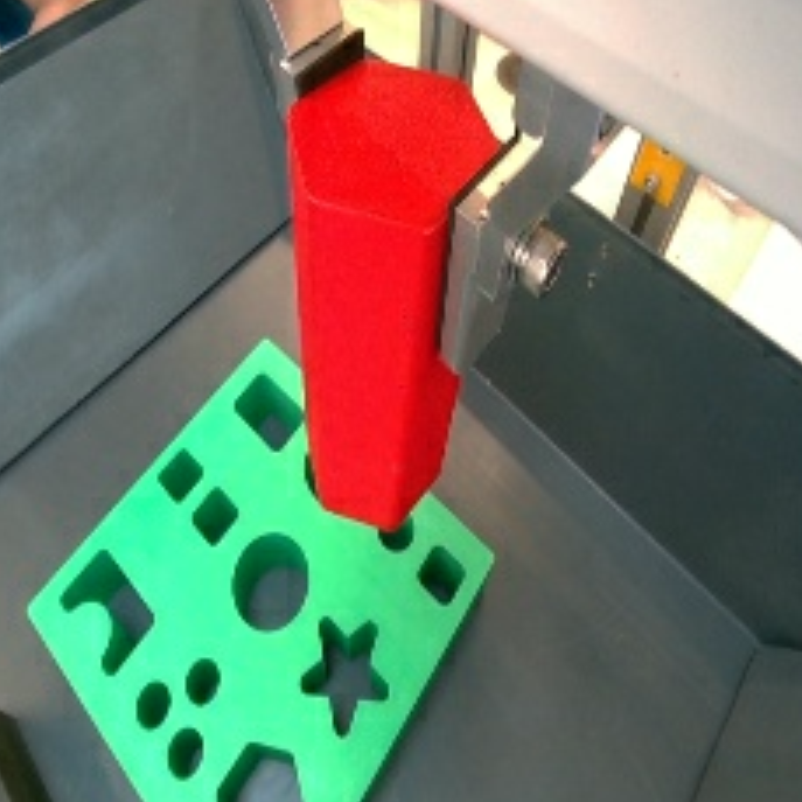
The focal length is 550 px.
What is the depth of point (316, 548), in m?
0.382
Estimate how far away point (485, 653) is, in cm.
39.8
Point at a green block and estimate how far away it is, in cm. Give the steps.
Pixel: (204, 625)
Edge pixels: (120, 500), (393, 741)
Size in the image = √((393 - 120)² + (741 - 500)²) = 364 px
Physical size ≈ 23.0 cm
Distance from the camera = focal length · physical size / size in the image = 550 · 23.0 / 364 = 34.8 cm
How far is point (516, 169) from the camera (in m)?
0.109
